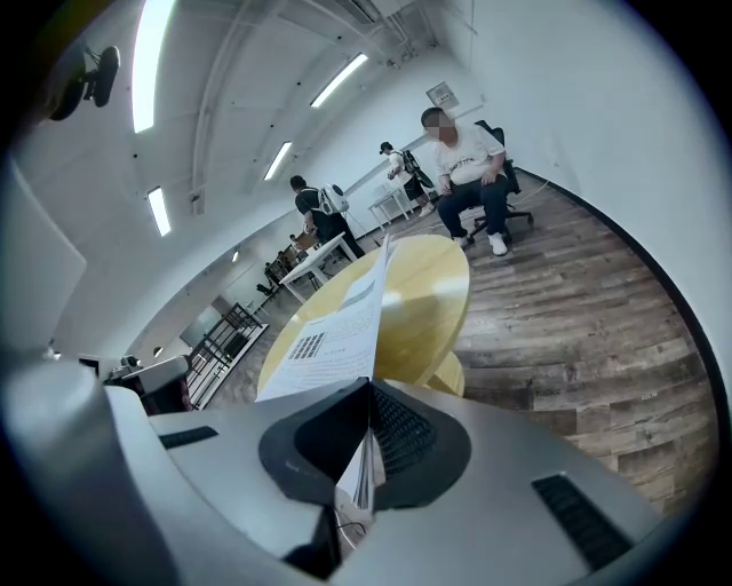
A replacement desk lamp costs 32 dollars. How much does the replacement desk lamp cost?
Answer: The replacement desk lamp costs 32 dollars.
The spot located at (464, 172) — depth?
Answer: approx. 1.12 meters
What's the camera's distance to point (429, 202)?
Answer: approx. 3.36 meters
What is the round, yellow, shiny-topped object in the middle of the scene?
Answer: It is a round table or stool.
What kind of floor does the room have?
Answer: The room has a wood-plank style floor in grey-brown tones.
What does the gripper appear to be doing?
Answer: It appears to be gripping or handling printed sheets of paper.
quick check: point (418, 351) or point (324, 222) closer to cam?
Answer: point (418, 351)
